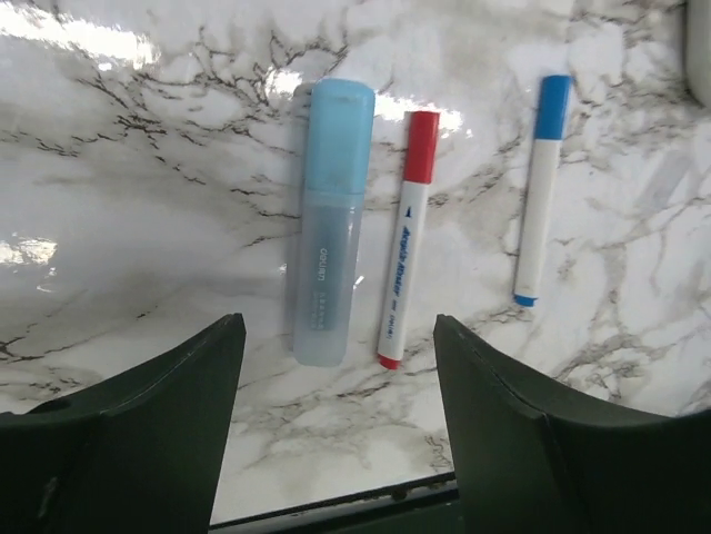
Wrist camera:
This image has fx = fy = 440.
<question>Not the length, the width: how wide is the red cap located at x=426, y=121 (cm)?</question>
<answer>1.2 cm</answer>
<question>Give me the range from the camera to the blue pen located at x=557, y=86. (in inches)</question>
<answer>8.3 in</answer>
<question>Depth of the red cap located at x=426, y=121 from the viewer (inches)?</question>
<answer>7.4 in</answer>
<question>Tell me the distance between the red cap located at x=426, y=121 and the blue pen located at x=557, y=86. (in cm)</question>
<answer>7.7 cm</answer>
